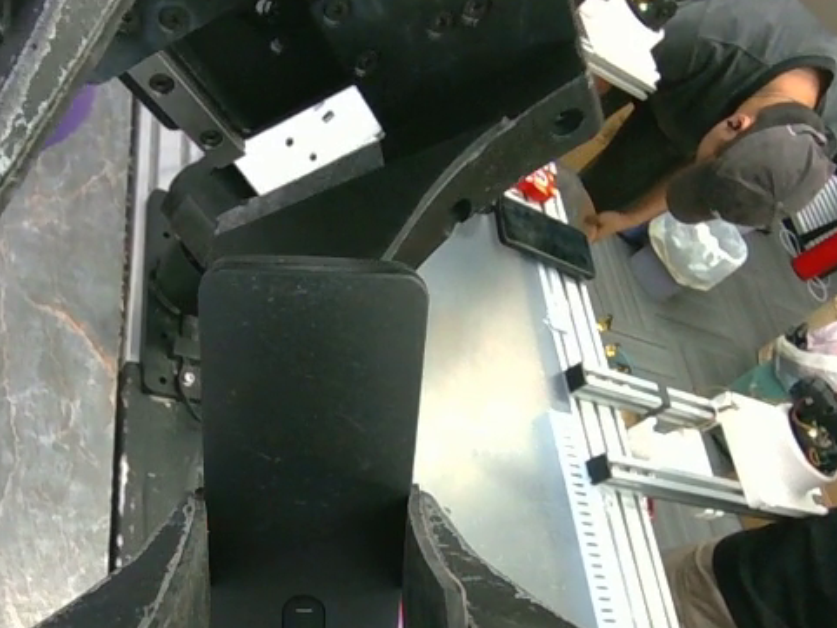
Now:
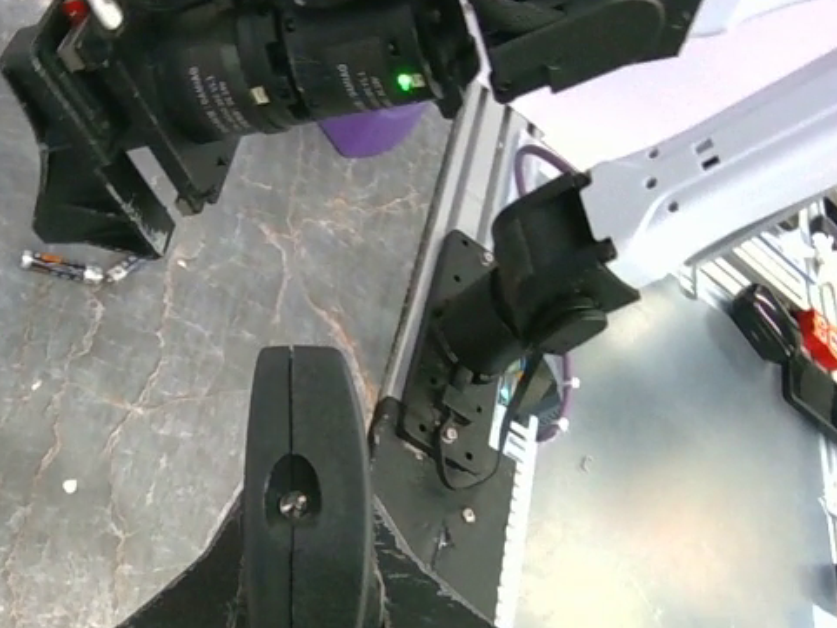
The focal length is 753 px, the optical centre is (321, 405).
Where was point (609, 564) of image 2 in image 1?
hidden
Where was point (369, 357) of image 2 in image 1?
[101, 333]
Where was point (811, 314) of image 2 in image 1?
hidden
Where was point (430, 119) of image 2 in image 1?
[110, 87]
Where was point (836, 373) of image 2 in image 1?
[548, 204]
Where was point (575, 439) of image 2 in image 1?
hidden
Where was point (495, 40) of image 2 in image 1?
moved
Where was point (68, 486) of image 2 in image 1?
out of view
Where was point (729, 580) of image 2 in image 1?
[472, 414]
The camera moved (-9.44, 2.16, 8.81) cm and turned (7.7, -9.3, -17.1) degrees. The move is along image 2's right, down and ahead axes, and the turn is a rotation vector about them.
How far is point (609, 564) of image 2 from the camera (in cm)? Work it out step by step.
Match in image 1: hidden, so can't triangulate
Depth ≈ 54.8 cm
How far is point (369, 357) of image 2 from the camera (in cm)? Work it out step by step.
Match in image 1: (101, 333)
Lens distortion: small
Without the rotation = (101, 333) rotated by (-7.7, 9.3, 17.1) degrees = (243, 392)
Shift in x = 243 - 369 = -126 px
Pixels from centre = 243 - 321 = -78 px
Depth = (focal length * move right - pixels from centre * move ahead) / shift = (753 * (-9.44) - (-78) * 8.81) / (-126) = (-7108.32 - (-687.18)) / (-126) = -6421.14 / (-126) = 51.0 cm
